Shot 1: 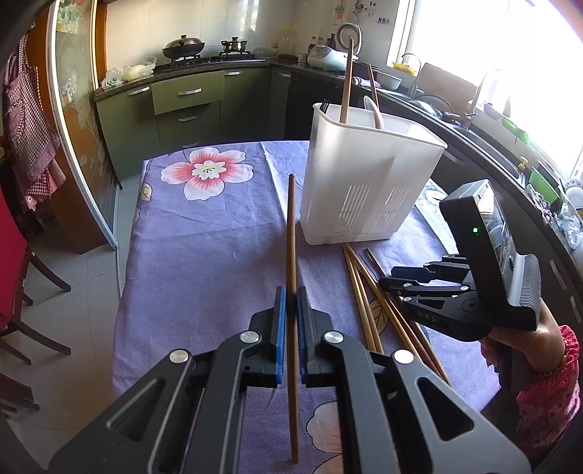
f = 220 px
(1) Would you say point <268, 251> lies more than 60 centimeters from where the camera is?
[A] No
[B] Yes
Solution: A
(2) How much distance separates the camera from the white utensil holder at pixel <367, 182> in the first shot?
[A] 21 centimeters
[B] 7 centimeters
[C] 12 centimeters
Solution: A
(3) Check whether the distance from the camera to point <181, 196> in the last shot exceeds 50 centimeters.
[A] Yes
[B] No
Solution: B
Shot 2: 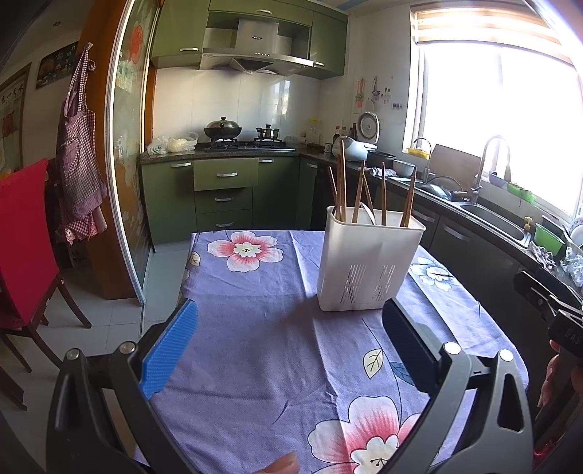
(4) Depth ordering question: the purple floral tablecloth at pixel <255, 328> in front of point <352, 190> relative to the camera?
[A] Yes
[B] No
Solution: A
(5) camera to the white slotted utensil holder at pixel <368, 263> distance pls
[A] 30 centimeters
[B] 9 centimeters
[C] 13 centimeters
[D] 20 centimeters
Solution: A
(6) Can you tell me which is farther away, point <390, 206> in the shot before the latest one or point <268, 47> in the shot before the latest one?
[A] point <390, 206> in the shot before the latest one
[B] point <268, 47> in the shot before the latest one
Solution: B
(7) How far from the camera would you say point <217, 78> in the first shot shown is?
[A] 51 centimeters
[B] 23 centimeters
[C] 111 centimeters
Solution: C
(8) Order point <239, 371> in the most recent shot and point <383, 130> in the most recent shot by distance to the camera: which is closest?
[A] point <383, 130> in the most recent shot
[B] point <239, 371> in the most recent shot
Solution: B
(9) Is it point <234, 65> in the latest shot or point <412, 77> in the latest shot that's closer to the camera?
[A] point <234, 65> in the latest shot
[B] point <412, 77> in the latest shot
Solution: B
